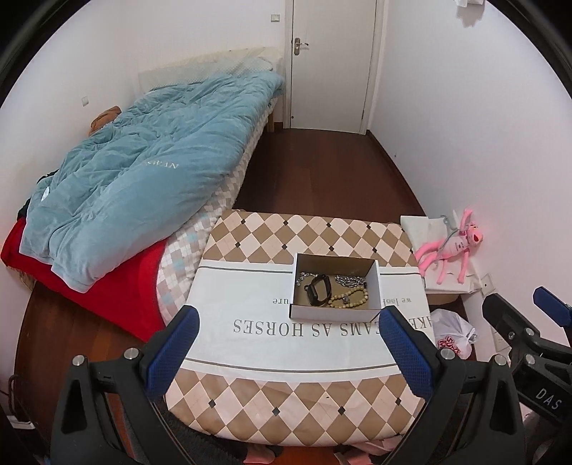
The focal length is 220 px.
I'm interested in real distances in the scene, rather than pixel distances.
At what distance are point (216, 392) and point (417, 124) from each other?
1.742 m

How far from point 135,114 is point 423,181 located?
2.185 m

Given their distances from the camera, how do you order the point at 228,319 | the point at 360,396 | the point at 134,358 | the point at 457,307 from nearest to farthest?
the point at 134,358 < the point at 360,396 < the point at 228,319 < the point at 457,307

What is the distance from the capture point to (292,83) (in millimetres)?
1775

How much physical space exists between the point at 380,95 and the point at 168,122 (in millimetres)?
1901

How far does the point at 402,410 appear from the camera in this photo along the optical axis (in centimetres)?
29.8

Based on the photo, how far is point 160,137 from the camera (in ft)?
2.845

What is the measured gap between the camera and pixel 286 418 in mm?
305

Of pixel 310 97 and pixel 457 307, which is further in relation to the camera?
pixel 310 97

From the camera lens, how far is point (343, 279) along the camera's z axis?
0.498 metres

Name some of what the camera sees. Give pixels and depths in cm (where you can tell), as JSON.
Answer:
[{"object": "small white box", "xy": [334, 315], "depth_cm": 40.8}, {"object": "black band", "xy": [318, 289]}, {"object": "metal chain", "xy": [349, 280]}, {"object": "checked cushion", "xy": [286, 401], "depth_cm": 32.9}]

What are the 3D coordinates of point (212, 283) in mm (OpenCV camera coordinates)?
(-174, 95, 488)

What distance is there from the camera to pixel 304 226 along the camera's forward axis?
2.000 feet

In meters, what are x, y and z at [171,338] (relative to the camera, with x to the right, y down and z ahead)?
(-0.051, 0.042, 0.080)

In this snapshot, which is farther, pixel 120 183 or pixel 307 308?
pixel 120 183

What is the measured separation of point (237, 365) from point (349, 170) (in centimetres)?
164.4

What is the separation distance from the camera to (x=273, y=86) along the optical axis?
1.337m

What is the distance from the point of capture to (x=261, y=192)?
4.707ft
